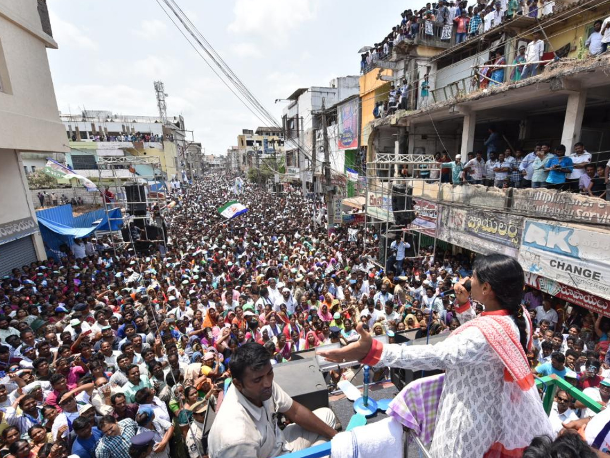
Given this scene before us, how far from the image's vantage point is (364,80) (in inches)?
707

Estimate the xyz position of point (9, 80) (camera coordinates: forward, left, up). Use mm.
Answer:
(9566, 8985, 4510)

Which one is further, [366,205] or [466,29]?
[466,29]

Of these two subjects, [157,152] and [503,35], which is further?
[157,152]

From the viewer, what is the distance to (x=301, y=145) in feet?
102

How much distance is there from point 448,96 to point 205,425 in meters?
14.4

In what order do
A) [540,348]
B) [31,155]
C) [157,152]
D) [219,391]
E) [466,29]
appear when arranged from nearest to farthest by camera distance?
[219,391] < [540,348] < [466,29] < [31,155] < [157,152]

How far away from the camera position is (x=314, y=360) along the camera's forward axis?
2.93m

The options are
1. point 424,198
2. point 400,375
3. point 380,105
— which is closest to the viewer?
point 400,375

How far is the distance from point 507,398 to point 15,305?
948 cm

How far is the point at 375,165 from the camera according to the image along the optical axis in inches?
642

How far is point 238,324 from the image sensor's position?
6.50 m

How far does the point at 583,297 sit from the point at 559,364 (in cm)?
310

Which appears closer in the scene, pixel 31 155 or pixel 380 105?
pixel 380 105

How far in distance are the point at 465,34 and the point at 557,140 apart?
5.93 meters

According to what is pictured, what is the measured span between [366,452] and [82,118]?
53860 mm

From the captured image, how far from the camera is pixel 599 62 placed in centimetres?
626

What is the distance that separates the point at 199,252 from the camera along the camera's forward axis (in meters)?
11.8

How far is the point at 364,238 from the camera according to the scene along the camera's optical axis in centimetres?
1235

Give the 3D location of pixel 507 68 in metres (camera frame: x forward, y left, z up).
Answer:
(9.95, -6.31, 4.99)

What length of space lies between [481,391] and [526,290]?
7.80m

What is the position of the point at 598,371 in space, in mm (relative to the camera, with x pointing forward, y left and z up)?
(4483, -4142, -2007)

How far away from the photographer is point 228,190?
120 feet
